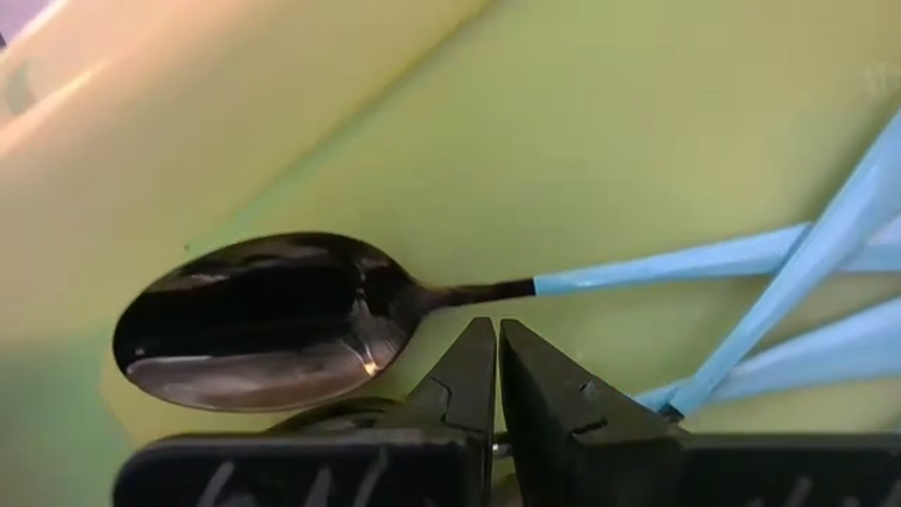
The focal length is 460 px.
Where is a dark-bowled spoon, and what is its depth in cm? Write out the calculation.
Position in the image: (268, 323)
Edge pixels: (115, 348), (795, 241)
Span in pixels = sqrt((795 - 115)**2 + (348 - 241)**2) = 688 px
Real span ~ 15.9 cm
Depth = focal length * real span / span in pixels = 460 * 15.9 / 688 = 10.6 cm
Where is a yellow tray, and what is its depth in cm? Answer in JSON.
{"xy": [565, 127], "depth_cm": 11.4}
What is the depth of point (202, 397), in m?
0.106
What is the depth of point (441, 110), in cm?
11.6
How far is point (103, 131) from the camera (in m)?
0.115
